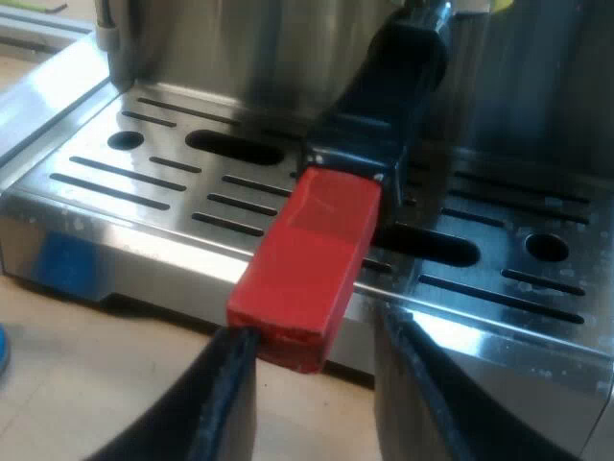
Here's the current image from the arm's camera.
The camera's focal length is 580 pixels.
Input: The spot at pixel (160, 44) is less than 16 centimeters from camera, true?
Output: no
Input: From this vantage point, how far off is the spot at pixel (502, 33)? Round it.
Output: 27 centimeters
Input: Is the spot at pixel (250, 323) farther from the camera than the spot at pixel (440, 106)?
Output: no
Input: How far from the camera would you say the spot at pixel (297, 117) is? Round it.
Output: 32 centimeters
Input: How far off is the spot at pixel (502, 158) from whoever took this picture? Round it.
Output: 31 centimeters
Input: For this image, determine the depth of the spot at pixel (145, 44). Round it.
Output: 32 centimeters
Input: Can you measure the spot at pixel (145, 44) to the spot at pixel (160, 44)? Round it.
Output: 1 centimeter
